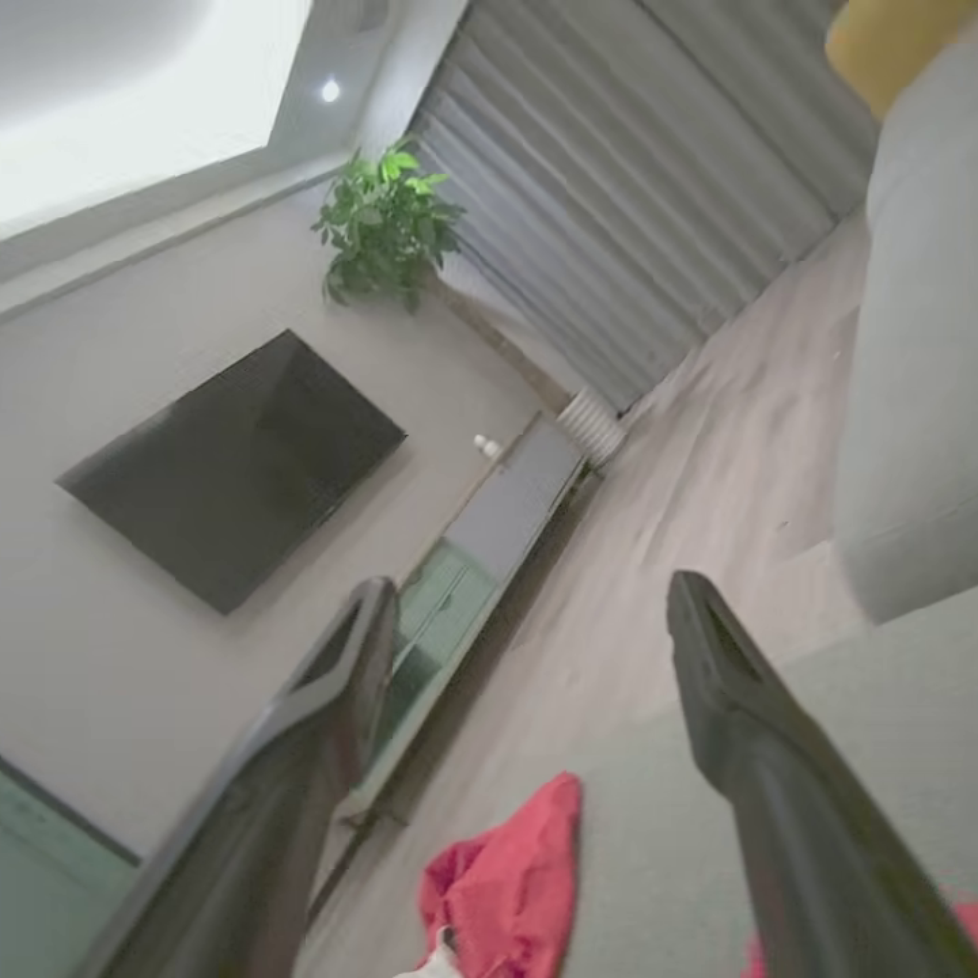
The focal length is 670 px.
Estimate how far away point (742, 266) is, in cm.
353.0
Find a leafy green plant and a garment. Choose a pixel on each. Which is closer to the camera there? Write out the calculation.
Leafy green plant: at (387, 219), depth ≈ 322.7 cm
Garment: at (501, 880), depth ≈ 49.8 cm
Depths: 49.8 < 322.7
Closer to the camera: garment
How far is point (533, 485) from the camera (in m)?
3.050
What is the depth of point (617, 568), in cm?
223.4
